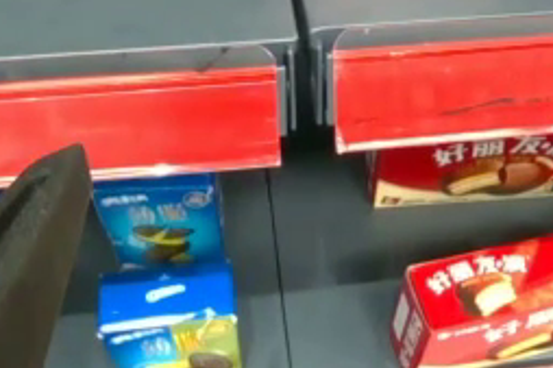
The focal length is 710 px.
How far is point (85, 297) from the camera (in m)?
0.665
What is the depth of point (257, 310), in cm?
68.2
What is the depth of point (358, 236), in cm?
72.8
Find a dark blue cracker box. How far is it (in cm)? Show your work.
Position in the image: (168, 316)
Edge pixels: (101, 334), (235, 320)
Size in the image = √((235 - 101)² + (334 - 320)²) = 135 px
Real size ≈ 10.0 cm
Depth = focal length · real size / size in the image = 710 · 10.0 / 135 = 52.6 cm
